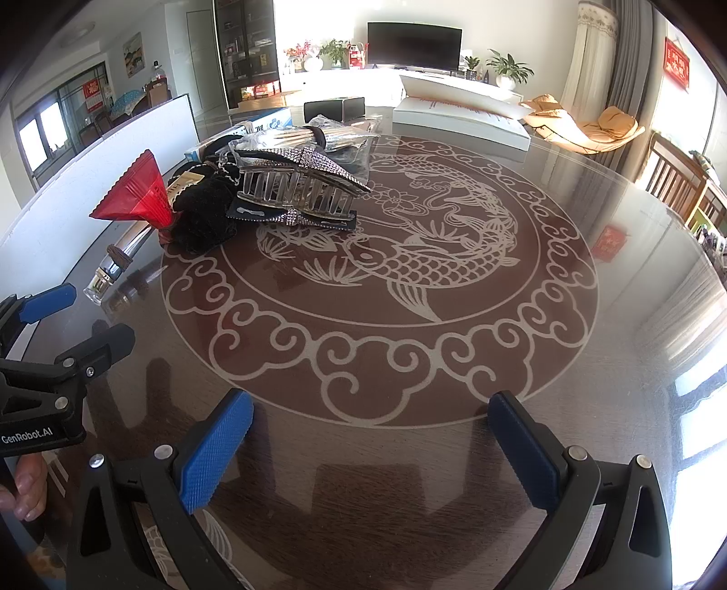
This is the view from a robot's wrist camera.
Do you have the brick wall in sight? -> no
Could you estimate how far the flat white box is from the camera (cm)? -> 30.6 centimetres
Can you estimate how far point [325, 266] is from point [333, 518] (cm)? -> 12.8 centimetres
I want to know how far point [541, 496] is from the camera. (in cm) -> 5.5 centimetres
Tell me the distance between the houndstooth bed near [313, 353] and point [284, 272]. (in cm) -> I don't see the houndstooth bed anywhere in the frame.
